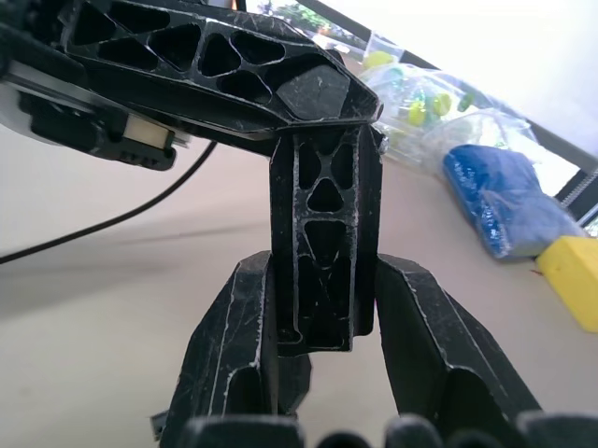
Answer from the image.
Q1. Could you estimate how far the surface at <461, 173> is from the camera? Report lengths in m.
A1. 0.456

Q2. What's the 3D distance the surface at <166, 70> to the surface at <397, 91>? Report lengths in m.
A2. 0.492

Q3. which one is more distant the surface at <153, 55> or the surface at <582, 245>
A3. surface at <582, 245>

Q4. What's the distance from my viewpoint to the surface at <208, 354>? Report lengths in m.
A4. 0.062

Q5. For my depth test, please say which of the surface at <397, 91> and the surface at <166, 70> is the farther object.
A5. surface at <397, 91>

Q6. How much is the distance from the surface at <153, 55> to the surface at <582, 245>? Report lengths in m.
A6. 0.463

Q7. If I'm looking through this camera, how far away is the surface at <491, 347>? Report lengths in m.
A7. 0.063

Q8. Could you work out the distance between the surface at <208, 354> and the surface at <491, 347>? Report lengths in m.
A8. 0.049

